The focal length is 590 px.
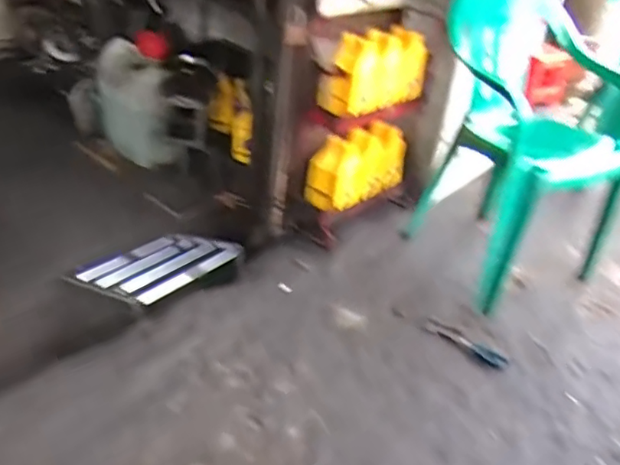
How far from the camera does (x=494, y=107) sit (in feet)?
5.166

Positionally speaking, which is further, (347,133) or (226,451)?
(347,133)

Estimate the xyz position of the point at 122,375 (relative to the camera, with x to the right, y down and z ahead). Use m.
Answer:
(-0.398, 0.302, 1.242)

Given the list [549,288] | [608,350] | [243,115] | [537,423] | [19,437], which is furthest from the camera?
[243,115]

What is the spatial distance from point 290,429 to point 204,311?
436mm

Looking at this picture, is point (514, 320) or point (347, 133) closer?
point (514, 320)

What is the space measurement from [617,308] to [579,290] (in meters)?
0.110

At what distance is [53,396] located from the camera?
45.43 inches

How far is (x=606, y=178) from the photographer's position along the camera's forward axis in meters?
1.694

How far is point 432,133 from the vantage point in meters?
1.908

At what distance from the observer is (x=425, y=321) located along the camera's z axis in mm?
1540

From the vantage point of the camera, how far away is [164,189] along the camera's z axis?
2269mm

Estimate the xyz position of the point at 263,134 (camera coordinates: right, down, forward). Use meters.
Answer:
(-0.166, -0.349, 2.099)

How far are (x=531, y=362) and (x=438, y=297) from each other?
38.0 cm

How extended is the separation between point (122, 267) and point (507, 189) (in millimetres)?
1179

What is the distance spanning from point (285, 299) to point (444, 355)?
436 millimetres

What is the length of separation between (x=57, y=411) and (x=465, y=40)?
127.7cm

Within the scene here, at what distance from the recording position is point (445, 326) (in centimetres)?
153.4

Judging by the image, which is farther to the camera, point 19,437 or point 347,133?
point 347,133

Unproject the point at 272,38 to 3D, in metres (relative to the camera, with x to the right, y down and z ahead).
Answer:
(-0.116, -0.608, 1.839)

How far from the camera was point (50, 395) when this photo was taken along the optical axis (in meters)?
1.153

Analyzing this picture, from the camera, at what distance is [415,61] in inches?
65.63

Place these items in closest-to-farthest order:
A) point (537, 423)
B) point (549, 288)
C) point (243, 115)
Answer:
1. point (537, 423)
2. point (549, 288)
3. point (243, 115)
